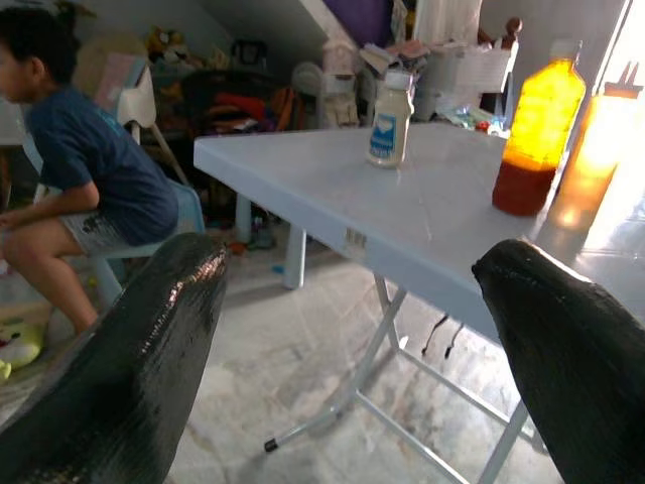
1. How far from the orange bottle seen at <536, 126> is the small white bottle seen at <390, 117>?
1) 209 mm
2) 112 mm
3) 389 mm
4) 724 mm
1)
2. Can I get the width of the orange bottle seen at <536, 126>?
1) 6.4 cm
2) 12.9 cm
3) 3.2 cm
1)
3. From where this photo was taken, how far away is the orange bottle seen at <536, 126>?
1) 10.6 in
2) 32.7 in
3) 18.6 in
3)
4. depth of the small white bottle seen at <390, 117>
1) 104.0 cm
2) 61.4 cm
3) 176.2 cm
2)
